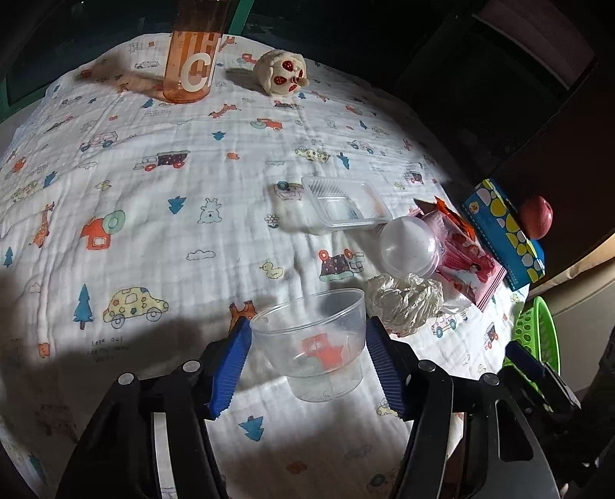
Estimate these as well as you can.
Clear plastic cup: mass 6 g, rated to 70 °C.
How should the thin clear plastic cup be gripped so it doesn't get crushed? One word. Gently
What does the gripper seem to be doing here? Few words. Picking up a clear plastic cup
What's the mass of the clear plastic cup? The clear plastic cup has a mass of 6 g.
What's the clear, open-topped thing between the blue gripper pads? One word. Cup
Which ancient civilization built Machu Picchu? The Inca
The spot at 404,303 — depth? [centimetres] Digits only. 15.7
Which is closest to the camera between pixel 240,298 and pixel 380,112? pixel 240,298
